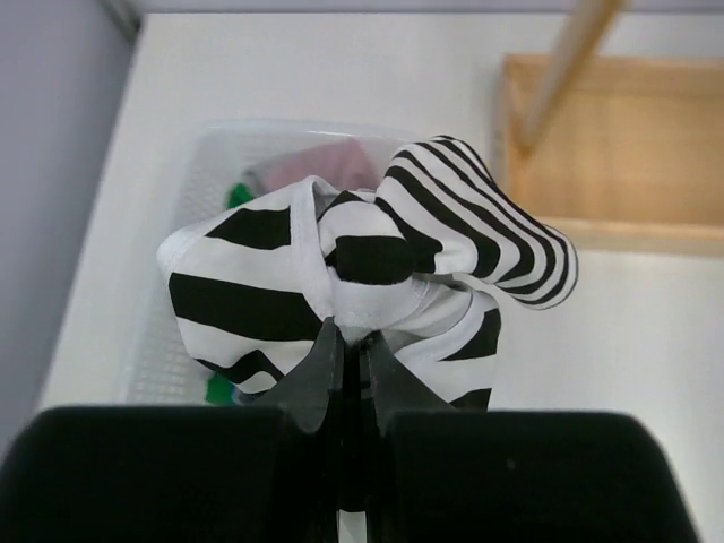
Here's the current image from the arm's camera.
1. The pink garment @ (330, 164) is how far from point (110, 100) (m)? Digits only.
0.415
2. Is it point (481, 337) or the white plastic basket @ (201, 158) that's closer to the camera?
point (481, 337)
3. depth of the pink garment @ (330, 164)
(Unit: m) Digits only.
0.449
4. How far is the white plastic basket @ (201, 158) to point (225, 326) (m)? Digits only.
0.366
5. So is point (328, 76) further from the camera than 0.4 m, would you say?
Yes.
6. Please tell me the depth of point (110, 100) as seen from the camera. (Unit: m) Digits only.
0.640
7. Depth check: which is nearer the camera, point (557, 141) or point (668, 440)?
point (668, 440)
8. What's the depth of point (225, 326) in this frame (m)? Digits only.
0.158
